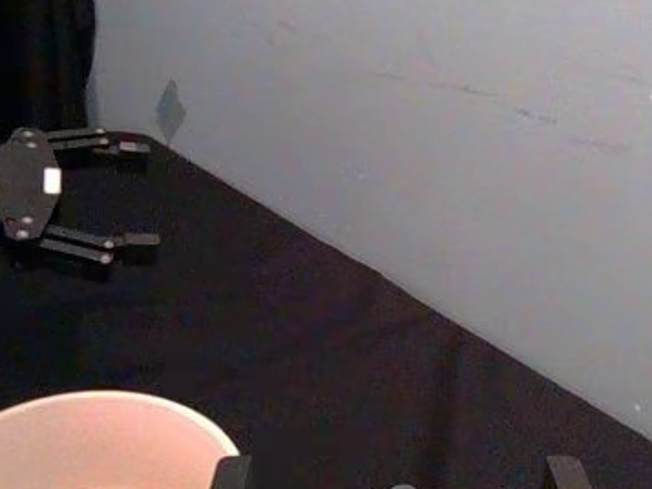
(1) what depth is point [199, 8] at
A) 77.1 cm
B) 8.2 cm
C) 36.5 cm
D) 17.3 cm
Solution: A) 77.1 cm
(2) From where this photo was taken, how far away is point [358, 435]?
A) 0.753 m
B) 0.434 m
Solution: B) 0.434 m
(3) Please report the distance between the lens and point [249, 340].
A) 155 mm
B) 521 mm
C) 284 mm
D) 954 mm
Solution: B) 521 mm
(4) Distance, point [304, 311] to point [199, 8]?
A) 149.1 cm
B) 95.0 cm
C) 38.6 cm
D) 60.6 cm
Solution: C) 38.6 cm
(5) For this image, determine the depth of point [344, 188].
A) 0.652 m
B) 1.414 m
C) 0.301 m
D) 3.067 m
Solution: A) 0.652 m
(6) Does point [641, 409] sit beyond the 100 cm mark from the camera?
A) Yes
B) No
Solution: B) No
